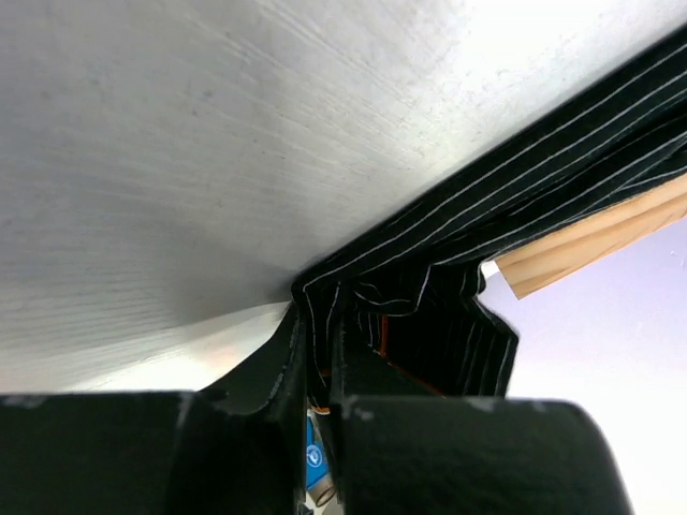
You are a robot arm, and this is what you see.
Is the pointing axis of your fingers within 1.4 cm of the striped fabric @ (402, 287)? No
